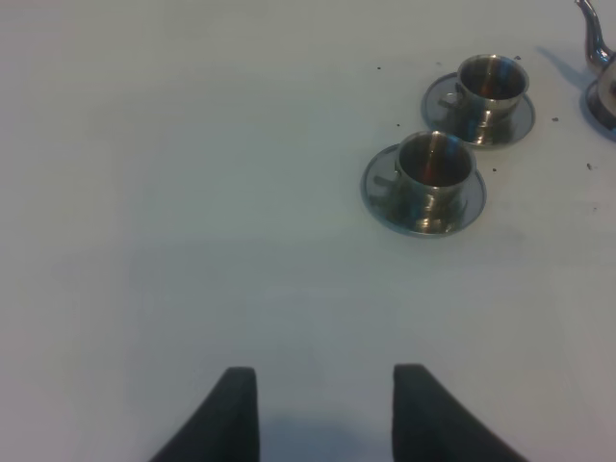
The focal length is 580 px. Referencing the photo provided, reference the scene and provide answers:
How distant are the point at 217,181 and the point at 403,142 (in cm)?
14.6

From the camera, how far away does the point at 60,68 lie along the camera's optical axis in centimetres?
51.6

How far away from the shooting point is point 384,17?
57.3cm

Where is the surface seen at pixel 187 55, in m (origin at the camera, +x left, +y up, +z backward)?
(0.114, 0.163, -0.533)

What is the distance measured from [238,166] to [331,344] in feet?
0.542

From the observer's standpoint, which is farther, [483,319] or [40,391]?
[483,319]

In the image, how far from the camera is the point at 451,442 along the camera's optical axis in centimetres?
8.8

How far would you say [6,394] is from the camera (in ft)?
1.170

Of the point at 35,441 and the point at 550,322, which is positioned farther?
the point at 550,322

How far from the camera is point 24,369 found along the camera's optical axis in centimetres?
36.5

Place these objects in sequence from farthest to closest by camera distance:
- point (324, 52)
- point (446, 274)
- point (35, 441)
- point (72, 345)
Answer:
point (324, 52), point (446, 274), point (72, 345), point (35, 441)

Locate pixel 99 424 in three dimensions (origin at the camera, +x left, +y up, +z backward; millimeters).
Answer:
(126, -112, -348)

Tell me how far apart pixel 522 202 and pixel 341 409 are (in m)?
0.216

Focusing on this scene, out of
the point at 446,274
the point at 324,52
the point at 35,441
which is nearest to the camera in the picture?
the point at 35,441

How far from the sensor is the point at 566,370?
0.376 metres

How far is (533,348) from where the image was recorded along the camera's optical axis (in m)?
0.384

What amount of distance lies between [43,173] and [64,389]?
17.7 centimetres

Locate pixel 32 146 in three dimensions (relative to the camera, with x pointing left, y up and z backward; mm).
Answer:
(222, 69, -465)

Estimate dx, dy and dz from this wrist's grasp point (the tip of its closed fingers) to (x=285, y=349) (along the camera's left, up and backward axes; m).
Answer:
(0.021, -0.044, -0.254)

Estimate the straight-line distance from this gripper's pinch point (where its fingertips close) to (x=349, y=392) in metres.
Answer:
0.250

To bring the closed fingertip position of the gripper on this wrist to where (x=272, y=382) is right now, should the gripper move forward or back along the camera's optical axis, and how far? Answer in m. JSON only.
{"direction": "forward", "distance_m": 0.242}

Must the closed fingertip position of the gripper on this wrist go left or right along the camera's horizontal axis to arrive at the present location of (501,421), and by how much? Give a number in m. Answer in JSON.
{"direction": "right", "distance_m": 0.111}

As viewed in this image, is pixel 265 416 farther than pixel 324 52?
No

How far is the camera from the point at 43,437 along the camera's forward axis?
13.52 inches

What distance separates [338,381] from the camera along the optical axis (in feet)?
1.204

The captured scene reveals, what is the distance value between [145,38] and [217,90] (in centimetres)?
9.8

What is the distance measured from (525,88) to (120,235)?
32.8cm
